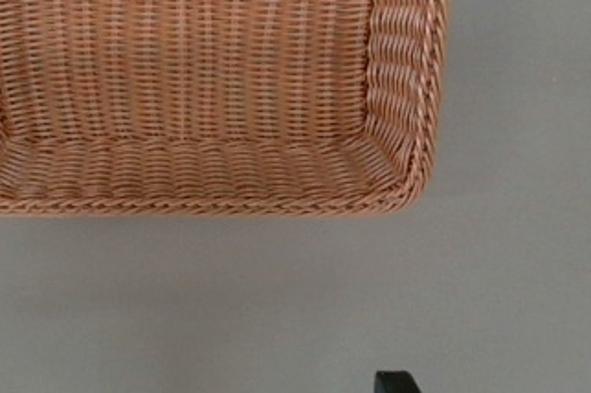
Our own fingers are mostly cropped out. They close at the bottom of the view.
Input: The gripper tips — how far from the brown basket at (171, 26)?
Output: Close to 37.0 cm.
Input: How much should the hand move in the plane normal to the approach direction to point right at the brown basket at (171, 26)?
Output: It's 1.9 cm to the left and 9.7 cm up.
